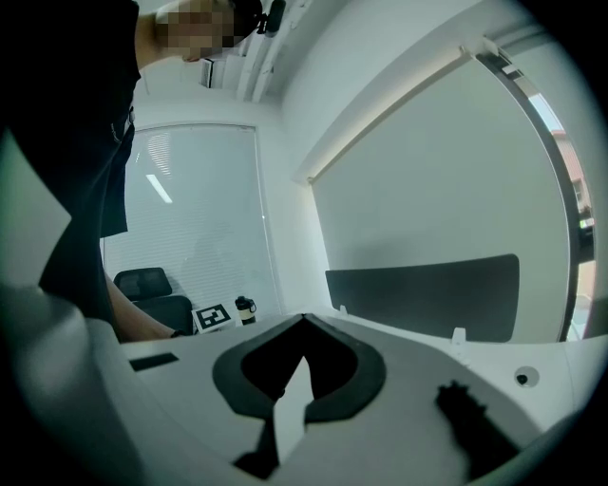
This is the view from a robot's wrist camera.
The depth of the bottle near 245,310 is 25.5 in.
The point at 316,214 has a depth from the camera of 46.0 in.
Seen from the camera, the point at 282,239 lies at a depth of 40.5 in.
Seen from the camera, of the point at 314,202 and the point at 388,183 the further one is the point at 314,202.
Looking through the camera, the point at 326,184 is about 39.8 in away.
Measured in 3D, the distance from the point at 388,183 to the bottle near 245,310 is 36.9 in.
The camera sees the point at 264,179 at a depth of 41.5 in.
